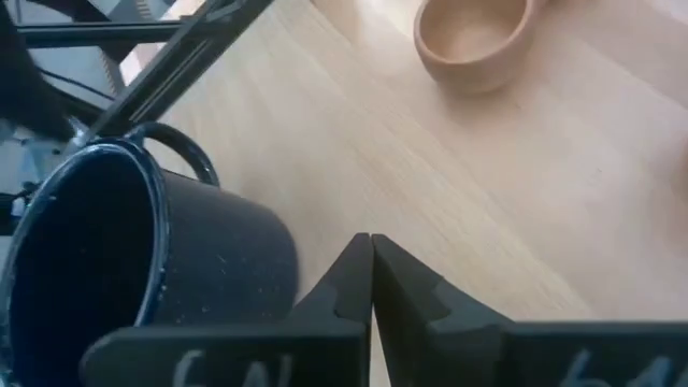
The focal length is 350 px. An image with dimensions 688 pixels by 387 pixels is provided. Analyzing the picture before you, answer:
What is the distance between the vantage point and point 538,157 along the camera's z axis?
0.281 m

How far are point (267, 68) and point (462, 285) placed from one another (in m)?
0.180

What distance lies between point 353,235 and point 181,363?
5.45 inches

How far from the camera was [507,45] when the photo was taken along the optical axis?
253 millimetres

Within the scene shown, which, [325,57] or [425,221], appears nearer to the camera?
[425,221]

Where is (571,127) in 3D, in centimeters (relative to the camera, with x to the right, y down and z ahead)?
(18.1, -5.2, 27.6)

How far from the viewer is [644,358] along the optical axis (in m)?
0.034

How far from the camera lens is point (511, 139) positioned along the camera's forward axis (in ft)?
0.966

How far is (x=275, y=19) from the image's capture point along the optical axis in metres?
0.241

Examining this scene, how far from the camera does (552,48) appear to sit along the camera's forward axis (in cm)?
29.8

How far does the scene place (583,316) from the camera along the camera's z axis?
0.407 feet

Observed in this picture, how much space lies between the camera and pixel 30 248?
5.78 inches

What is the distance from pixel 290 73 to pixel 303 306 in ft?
0.608

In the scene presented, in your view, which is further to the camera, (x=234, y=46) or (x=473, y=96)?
(x=473, y=96)

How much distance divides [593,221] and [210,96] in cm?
29.6

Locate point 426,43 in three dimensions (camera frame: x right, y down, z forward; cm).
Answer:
(6.8, -12.4, 28.9)

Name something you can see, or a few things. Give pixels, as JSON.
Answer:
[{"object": "black mug", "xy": [118, 258]}]

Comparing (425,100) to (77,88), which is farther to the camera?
(77,88)
